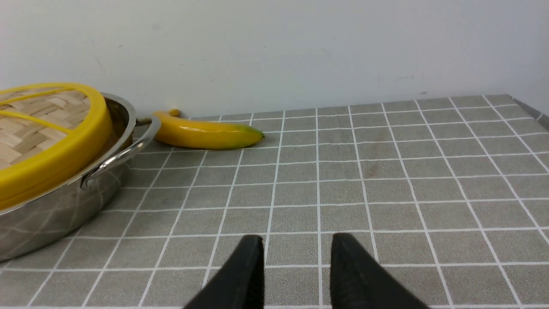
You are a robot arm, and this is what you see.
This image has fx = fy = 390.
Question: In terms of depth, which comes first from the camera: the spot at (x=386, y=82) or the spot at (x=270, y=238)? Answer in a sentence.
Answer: The spot at (x=270, y=238) is the nearer one.

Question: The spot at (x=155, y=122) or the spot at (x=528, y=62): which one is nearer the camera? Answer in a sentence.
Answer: The spot at (x=155, y=122) is the nearer one.

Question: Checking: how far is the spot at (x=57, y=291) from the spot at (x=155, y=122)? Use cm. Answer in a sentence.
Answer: That's roughly 18.2 cm.

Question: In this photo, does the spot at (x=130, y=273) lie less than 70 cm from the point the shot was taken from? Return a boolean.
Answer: true

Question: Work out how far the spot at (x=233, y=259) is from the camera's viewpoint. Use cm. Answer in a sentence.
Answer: I'd estimate 9.8 cm.

